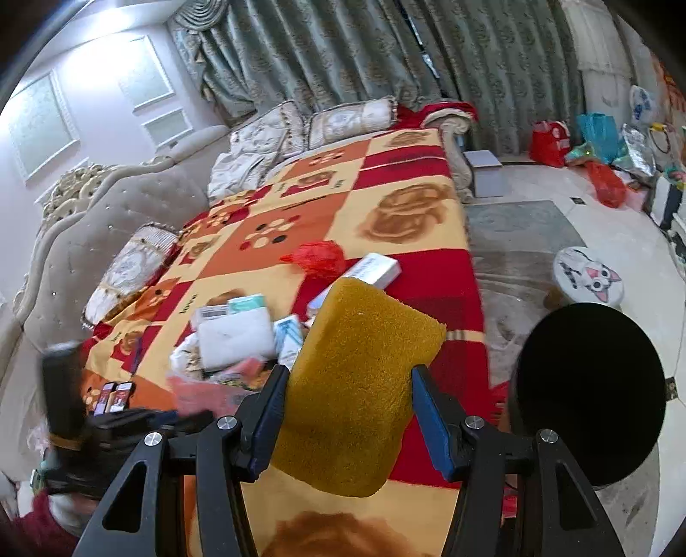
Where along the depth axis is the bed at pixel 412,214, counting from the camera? The bed at pixel 412,214 sits about 40.6 cm away.
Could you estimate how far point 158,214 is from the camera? The depth is 119.0 cm.
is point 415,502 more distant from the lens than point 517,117 No
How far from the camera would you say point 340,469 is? 10.3 cm from the camera.
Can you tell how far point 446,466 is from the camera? Point 446,466 sits about 6.5 cm away.
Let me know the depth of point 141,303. Close to 81.5 cm.
